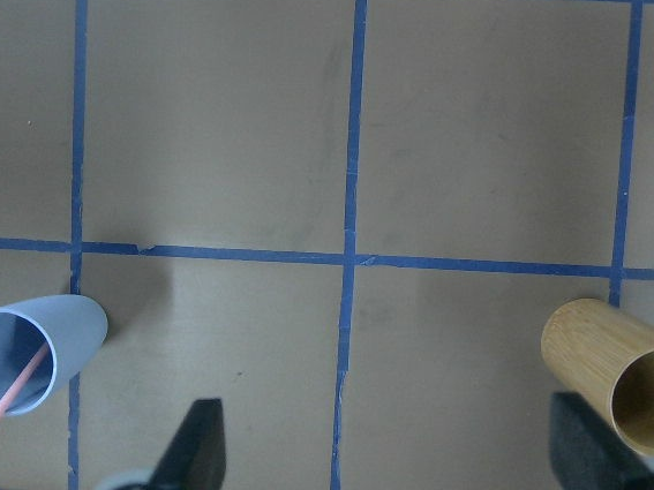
Input: How much further along its pointing direction must the tool tip go to reach the level of the cup at pixel (29,345) in cm? Round it.
Output: 29 centimetres.
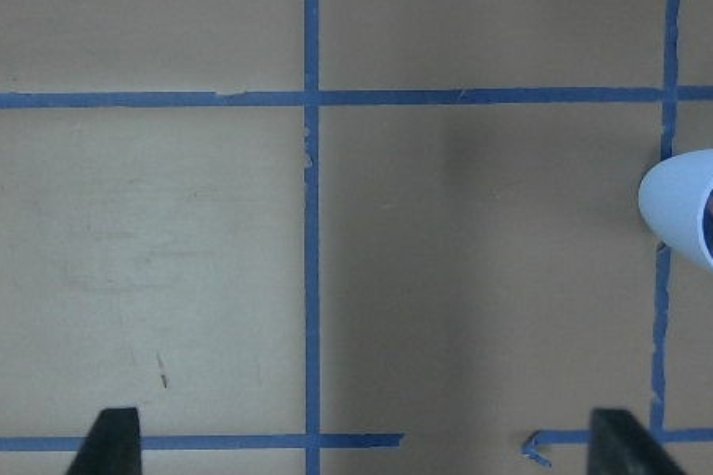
Input: How much further along its pointing direction must the tool tip go to reach the level of the cup at pixel (686,206) in cm? Round it.
Output: 26 centimetres.
